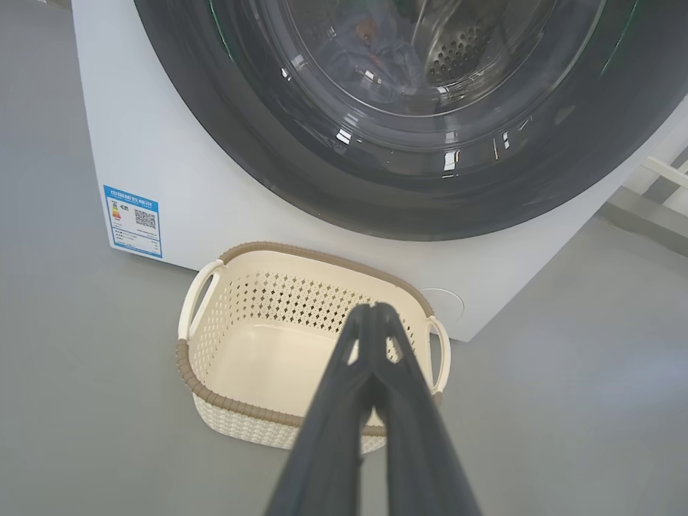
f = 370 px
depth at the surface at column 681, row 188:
45.4 inches
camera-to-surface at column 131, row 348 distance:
19.2 inches
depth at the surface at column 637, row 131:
11.6 inches
